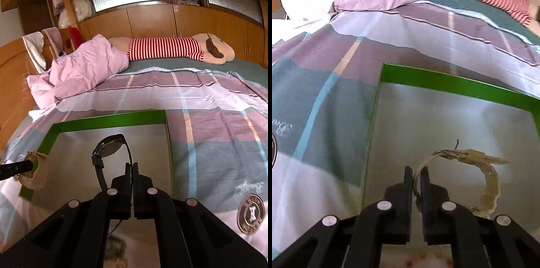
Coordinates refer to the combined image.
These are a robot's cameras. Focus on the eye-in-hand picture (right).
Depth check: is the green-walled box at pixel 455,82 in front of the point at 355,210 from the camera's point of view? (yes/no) no
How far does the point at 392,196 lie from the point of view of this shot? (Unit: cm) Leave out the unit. 8.9
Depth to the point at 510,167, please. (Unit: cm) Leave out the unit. 23.6
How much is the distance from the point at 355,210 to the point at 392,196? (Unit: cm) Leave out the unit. 12.7
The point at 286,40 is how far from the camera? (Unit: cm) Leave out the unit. 25.4
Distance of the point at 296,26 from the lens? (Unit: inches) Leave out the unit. 10.8
